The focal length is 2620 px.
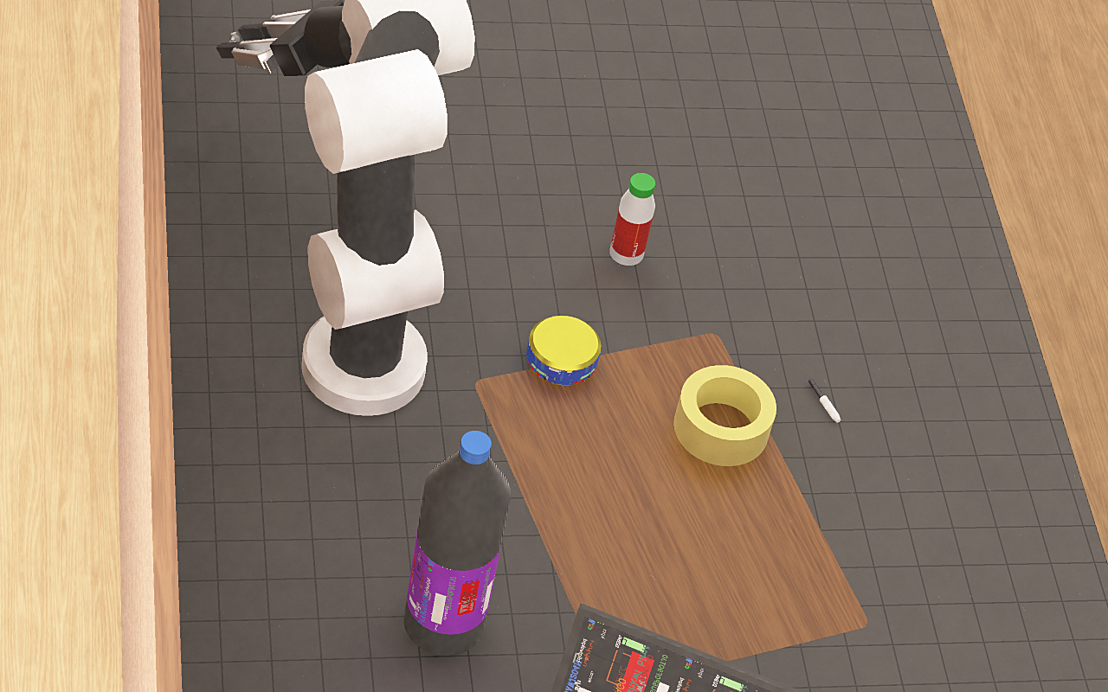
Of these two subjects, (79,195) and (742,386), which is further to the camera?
(79,195)

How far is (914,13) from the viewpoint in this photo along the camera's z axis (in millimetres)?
3582

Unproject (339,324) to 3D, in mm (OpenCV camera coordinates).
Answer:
(-236, -23, 2878)

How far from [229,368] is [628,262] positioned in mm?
516

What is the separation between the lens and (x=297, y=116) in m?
3.293

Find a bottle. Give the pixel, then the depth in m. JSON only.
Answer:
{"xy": [634, 221], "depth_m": 3.142}

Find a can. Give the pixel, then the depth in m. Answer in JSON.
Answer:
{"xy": [563, 350], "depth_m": 3.050}

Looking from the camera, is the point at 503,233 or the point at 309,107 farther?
the point at 503,233

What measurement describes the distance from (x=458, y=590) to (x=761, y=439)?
474 millimetres

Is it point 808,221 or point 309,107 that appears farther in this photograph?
point 808,221

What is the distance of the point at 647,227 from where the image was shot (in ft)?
10.364

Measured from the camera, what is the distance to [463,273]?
10.354ft

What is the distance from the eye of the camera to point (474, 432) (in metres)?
2.596

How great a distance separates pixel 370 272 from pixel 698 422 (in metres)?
0.426

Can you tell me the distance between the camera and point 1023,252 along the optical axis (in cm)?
455.2

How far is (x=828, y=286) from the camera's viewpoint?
3223 millimetres

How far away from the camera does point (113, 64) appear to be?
4554 mm

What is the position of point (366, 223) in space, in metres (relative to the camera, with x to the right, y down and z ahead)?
(-0.202, -0.132, 2.817)

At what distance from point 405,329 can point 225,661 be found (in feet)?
1.592
